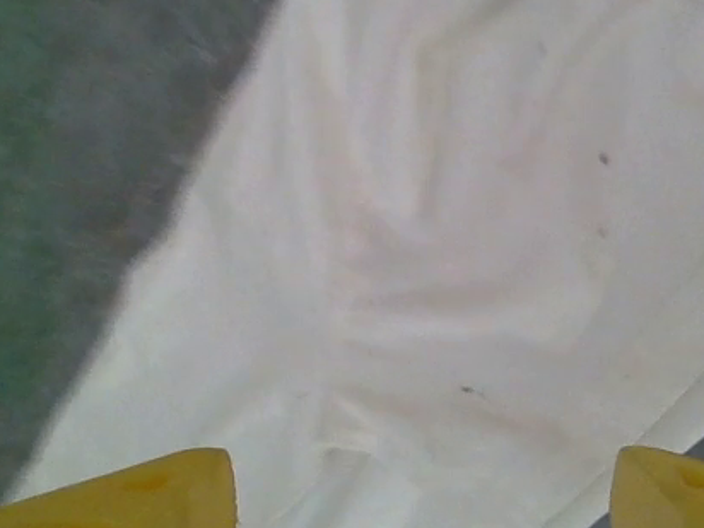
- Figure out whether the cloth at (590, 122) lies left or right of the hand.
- Easy: right.
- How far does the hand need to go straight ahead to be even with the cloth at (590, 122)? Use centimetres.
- About 14.5 cm.
